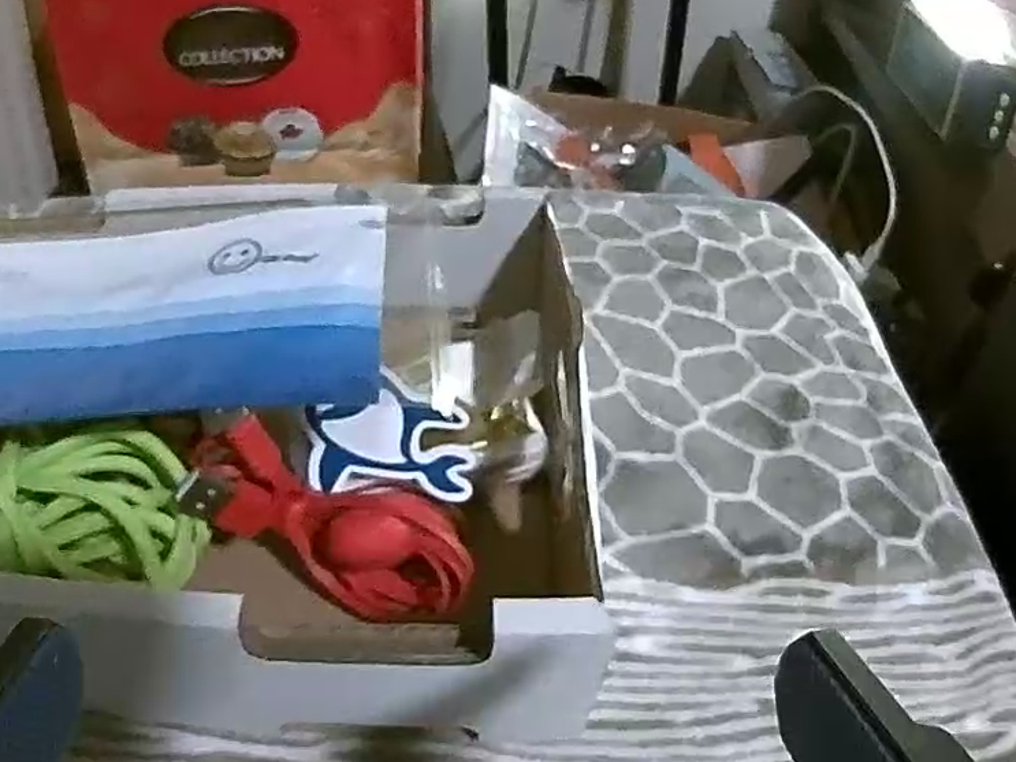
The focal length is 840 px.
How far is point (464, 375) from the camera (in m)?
0.281
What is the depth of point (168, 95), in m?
0.698
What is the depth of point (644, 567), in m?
0.259
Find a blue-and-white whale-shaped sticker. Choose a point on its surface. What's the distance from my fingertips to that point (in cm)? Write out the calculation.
Where the fingertips would meet: pixel (439, 616), depth ≈ 12.9 cm
Blue-and-white whale-shaped sticker: pixel (394, 441), depth ≈ 26.1 cm
Forward = object depth − fingertip depth = 26.1 − 12.9 = 13.2 cm
Right of the fingertips ≈ -1.3 cm
Down from the fingertips ≈ -1.9 cm
Total distance = √(forward² + right² + down²) = √(13.2² + (-1.3)² + (-1.9)²) = 13.4 cm
